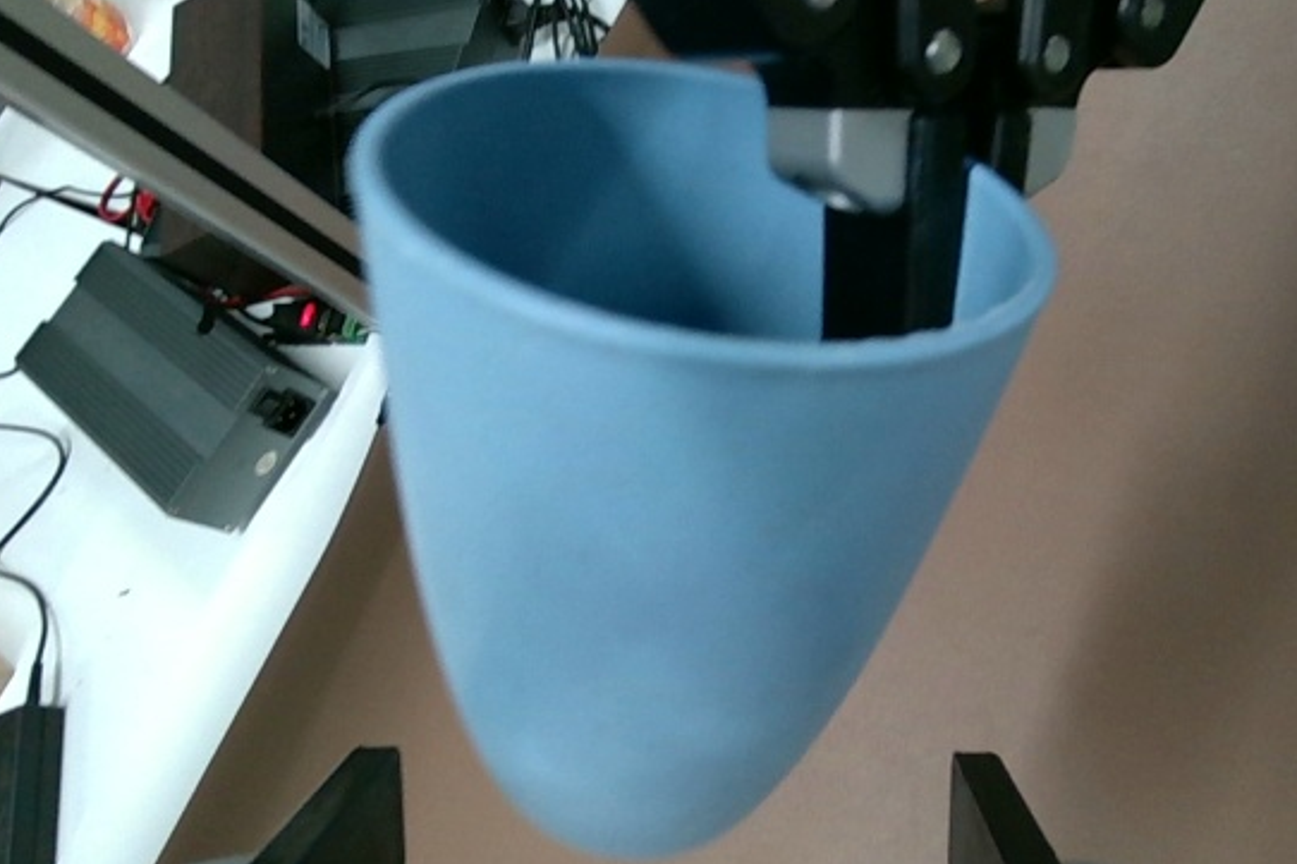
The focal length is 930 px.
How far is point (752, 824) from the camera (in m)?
0.453
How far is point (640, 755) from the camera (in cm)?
14.3
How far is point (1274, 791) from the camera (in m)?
0.383
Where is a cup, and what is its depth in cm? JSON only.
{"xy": [676, 499], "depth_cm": 11.2}
